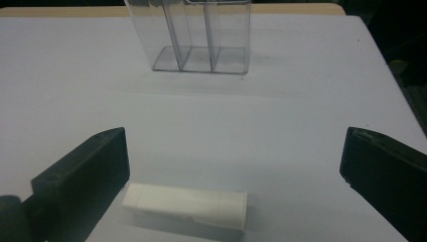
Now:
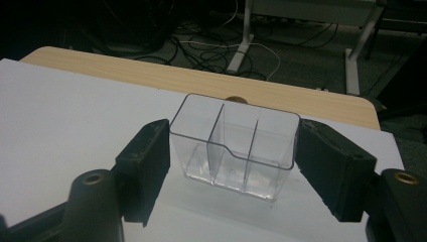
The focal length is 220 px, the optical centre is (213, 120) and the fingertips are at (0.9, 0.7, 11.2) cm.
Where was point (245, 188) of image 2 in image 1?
[214, 68]
